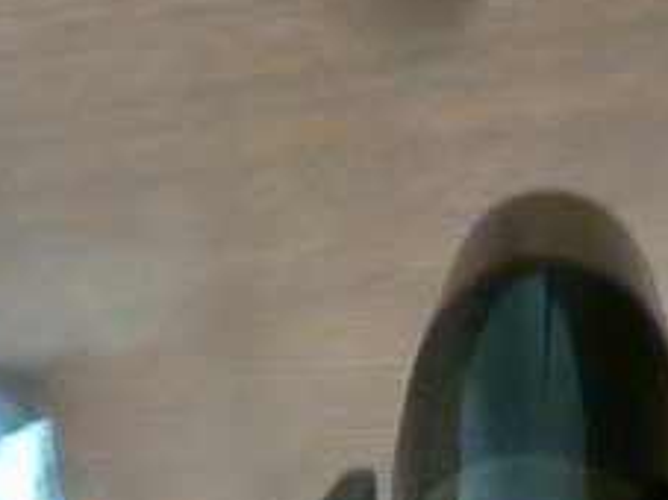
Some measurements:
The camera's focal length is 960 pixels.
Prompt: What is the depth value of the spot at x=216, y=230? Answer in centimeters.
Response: 29

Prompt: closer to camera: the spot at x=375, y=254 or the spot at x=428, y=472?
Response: spot at x=428, y=472

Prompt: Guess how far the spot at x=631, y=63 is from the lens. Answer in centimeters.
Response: 24

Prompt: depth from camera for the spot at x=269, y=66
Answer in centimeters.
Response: 28

